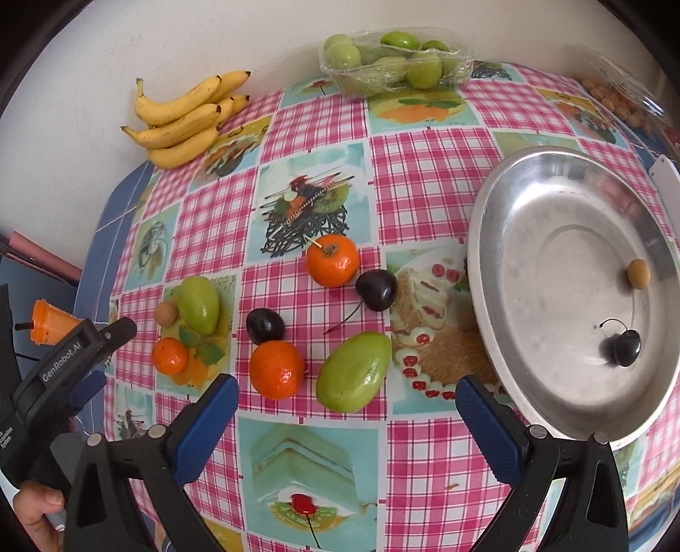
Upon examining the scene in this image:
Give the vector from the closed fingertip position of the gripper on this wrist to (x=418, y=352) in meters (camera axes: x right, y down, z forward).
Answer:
(0.048, -0.001, 0.036)

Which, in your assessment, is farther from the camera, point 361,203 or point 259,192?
point 259,192

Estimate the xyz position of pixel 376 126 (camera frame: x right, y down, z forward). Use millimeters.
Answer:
(33, -178, 226)

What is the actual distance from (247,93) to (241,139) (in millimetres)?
127

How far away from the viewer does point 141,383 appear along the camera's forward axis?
231 millimetres

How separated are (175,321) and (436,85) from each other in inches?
15.78

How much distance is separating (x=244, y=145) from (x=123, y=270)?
275 millimetres

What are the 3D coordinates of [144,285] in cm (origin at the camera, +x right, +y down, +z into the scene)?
(-26.2, -1.8, 26.9)

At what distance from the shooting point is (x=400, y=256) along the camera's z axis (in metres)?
0.186

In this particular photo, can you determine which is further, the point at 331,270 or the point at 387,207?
the point at 387,207

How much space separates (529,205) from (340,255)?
160mm

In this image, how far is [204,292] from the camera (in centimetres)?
19.8

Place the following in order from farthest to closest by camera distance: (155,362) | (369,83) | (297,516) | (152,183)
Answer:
(152,183) > (369,83) > (155,362) > (297,516)

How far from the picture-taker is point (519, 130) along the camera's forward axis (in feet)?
0.598

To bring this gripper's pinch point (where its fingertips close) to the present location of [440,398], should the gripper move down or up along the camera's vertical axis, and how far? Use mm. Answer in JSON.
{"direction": "down", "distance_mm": 28}

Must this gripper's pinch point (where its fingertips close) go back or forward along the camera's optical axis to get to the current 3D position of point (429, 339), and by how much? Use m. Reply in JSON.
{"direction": "forward", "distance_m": 0.037}

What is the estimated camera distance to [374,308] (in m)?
0.170

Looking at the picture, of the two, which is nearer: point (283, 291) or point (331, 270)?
point (331, 270)

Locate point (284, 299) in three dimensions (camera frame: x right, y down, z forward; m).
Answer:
(-0.048, 0.000, 0.203)

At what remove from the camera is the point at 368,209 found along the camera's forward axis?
0.672ft

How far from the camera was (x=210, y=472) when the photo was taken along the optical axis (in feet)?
0.585

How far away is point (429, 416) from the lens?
15.1 cm

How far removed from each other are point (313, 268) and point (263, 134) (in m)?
0.237

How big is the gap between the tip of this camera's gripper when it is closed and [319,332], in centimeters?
6.4

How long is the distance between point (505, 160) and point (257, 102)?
38.9 centimetres

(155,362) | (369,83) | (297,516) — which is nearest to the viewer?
(297,516)

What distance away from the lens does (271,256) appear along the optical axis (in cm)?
21.9
